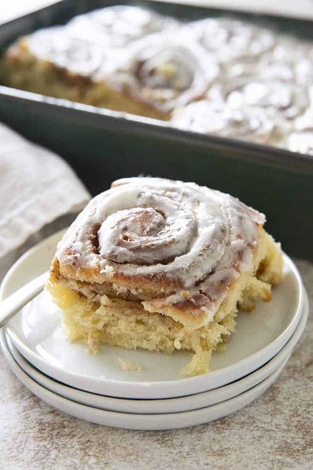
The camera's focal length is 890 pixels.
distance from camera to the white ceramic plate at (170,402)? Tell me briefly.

Somewhere near 42.8 cm.

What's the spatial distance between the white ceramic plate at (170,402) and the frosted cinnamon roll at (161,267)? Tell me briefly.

roughly 6.6 cm

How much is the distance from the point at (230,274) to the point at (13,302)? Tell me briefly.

About 11.8 cm, straight-line.

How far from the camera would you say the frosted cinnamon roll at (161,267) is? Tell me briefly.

I'd say 44.0 cm.

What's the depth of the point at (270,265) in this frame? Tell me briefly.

The point at (270,265) sits about 49.6 cm away.

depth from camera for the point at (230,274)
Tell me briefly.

About 44.8 cm from the camera.

